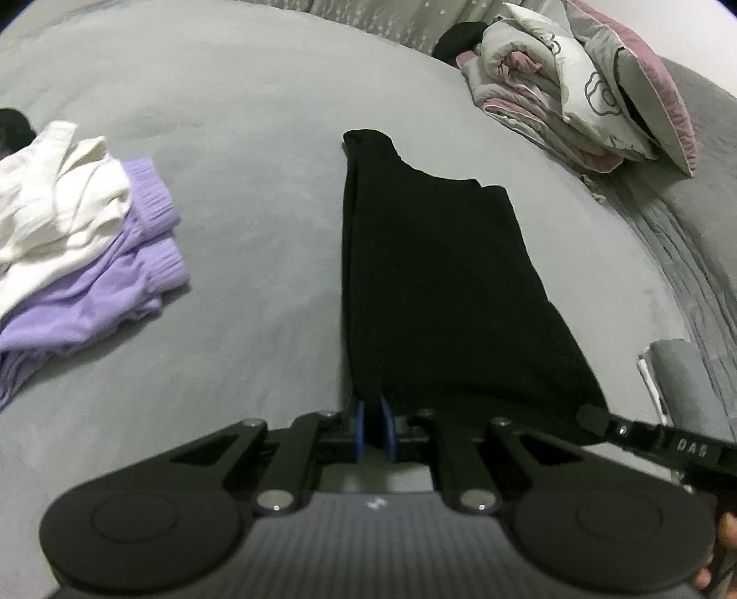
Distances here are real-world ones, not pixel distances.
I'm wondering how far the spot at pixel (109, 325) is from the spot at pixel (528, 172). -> Somewhere around 70.5 centimeters.
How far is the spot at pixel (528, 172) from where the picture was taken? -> Roughly 59.8 centimeters from the viewpoint.
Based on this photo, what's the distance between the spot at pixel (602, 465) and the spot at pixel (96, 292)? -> Estimated: 21.9 centimeters.
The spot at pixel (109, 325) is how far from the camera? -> About 14.2 centimeters.
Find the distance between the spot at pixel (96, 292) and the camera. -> Roughly 13.7 centimeters.
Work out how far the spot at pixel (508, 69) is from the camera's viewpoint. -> Approximately 72.0 centimeters.
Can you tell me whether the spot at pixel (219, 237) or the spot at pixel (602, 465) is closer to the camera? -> The spot at pixel (602, 465) is closer.
